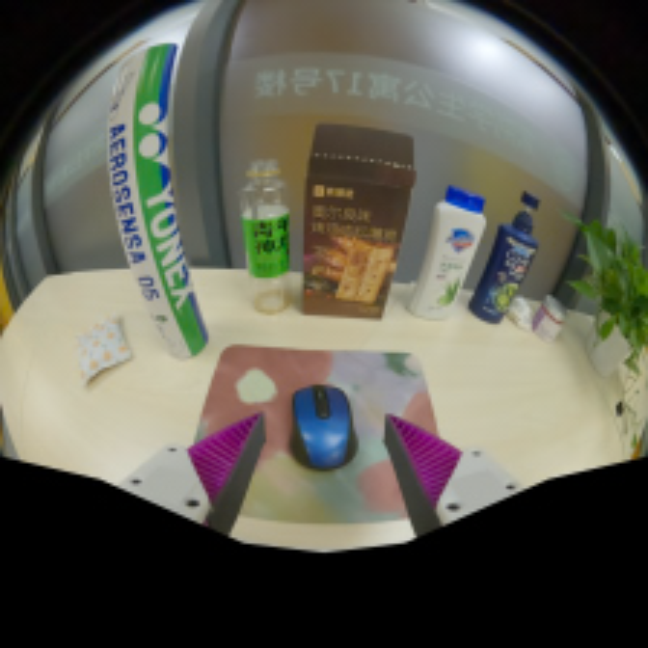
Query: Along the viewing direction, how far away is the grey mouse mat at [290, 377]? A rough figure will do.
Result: 11 in.
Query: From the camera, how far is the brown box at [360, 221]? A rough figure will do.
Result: 11 in.
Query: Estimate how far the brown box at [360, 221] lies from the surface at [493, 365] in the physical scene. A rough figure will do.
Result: 11 in.
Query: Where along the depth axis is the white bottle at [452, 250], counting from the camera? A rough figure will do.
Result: 12 in.
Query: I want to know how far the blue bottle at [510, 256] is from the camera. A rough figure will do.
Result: 12 in.
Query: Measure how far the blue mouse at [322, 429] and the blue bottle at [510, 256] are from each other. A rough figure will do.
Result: 14 in.
